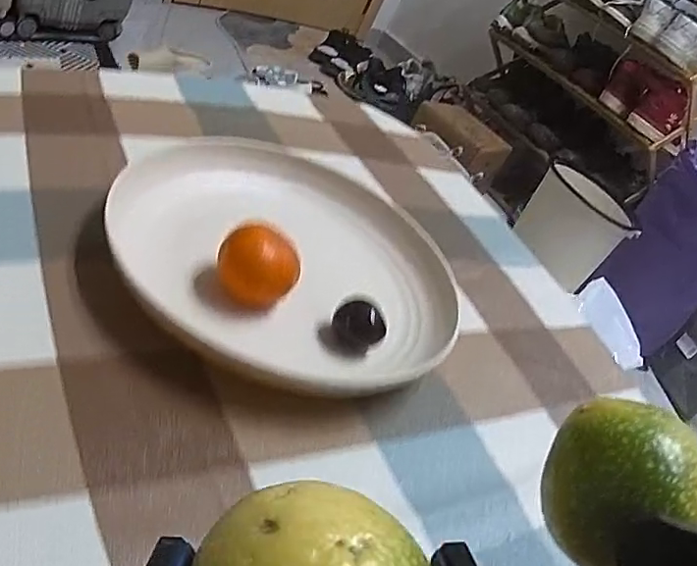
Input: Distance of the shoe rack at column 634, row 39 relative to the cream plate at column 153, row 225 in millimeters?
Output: 1433 mm
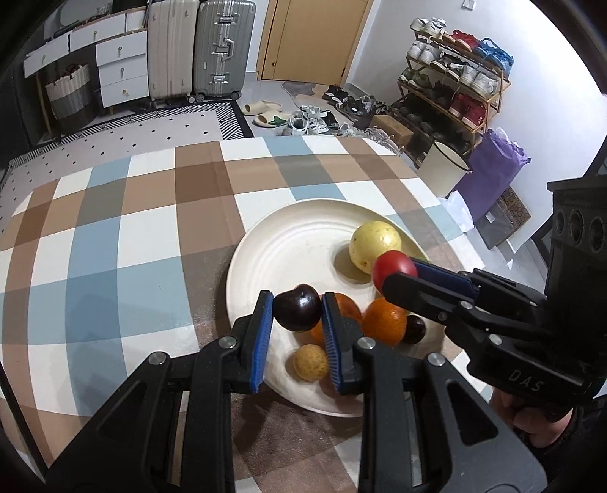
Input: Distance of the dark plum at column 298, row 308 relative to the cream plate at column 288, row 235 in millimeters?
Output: 104 mm
